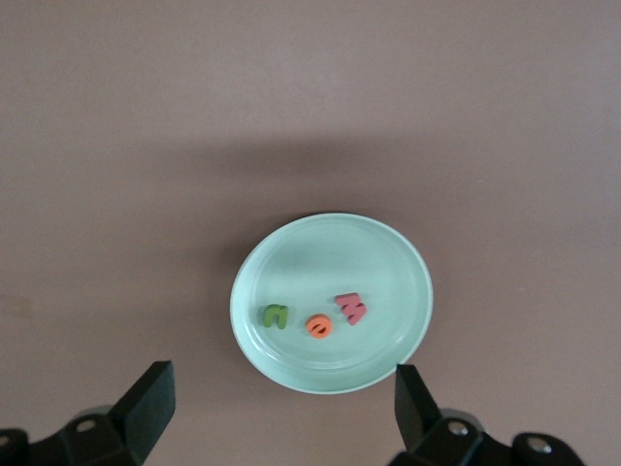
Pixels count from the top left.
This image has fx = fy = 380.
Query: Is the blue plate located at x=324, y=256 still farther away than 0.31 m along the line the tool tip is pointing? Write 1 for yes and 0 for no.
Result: 0
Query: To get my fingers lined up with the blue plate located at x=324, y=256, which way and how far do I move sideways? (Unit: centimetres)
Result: 2.4 cm to the right.
